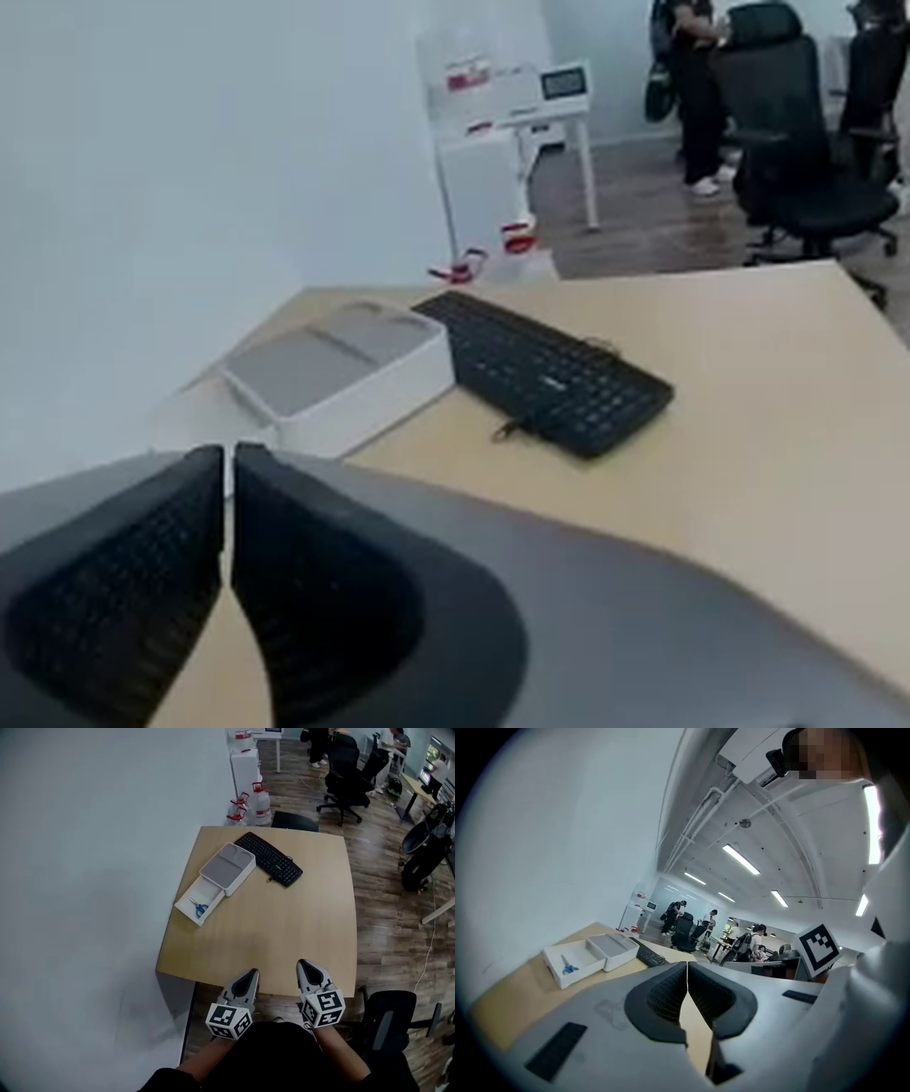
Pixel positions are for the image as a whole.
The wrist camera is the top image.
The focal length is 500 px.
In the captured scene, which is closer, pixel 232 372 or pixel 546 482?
pixel 546 482

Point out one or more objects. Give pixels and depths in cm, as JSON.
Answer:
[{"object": "keyboard", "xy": [546, 372], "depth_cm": 67.8}]

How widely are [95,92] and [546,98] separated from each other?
2.861 meters

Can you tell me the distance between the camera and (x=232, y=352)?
0.859 metres

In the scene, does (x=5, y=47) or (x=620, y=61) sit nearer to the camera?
(x=5, y=47)

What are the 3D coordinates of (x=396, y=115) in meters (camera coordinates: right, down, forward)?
(-0.151, -0.808, 1.556)

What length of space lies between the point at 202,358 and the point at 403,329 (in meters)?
0.365

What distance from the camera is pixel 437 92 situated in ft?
5.923

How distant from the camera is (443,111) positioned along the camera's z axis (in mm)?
1849

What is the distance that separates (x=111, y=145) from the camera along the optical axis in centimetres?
55.3

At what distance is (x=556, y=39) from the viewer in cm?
442.3

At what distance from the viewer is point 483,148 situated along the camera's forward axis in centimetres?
188.7

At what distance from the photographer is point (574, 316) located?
2.759ft

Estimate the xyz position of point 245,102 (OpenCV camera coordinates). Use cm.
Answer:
(-38.1, -50.4, 83.2)

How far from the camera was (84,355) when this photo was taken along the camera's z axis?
0.566 metres

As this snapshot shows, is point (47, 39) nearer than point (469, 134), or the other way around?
point (47, 39)

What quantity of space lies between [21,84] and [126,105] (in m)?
0.179

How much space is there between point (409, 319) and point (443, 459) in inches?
8.00
